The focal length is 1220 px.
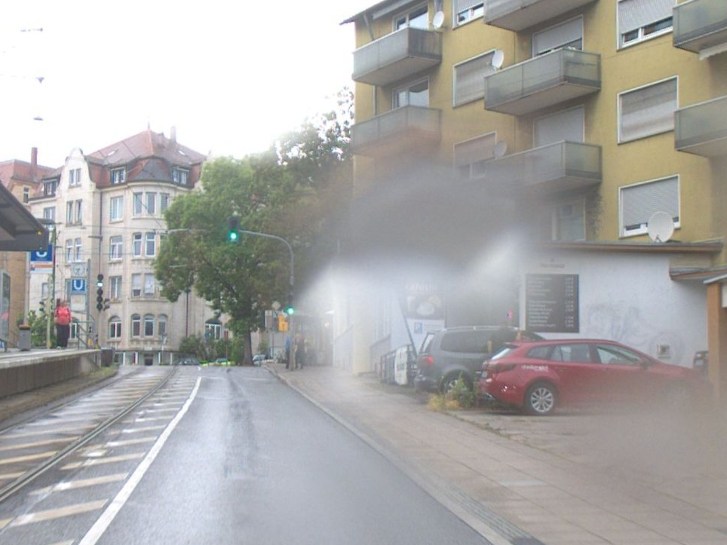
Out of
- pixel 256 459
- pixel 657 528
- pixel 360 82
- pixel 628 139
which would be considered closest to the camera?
pixel 657 528

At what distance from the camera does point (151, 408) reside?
77.1ft

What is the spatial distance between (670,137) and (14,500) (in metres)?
28.9

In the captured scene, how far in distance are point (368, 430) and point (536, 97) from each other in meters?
22.4

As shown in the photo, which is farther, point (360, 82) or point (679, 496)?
point (360, 82)

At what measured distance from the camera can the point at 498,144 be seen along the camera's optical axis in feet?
138

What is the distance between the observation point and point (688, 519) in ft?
33.0

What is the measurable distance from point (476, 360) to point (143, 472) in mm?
15268

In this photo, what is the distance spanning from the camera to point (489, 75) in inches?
1608

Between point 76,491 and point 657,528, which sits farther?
point 76,491

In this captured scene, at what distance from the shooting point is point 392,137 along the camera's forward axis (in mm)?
45369

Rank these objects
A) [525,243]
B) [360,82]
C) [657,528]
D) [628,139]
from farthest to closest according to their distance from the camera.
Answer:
[360,82]
[628,139]
[525,243]
[657,528]

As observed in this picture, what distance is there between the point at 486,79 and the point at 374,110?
668 centimetres

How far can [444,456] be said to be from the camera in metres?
15.6

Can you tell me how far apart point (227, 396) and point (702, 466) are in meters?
17.0

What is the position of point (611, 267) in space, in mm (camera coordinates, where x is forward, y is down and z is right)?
(34108, -116, 6841)

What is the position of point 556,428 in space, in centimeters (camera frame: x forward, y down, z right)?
(1933, 236, 304)

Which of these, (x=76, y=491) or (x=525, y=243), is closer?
(x=76, y=491)

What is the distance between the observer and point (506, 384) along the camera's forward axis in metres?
23.7

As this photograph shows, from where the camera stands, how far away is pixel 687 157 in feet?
117

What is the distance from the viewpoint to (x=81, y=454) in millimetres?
14334

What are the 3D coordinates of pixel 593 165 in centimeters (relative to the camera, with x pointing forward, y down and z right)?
(3830, -314, 712)

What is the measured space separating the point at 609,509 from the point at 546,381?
1316 centimetres
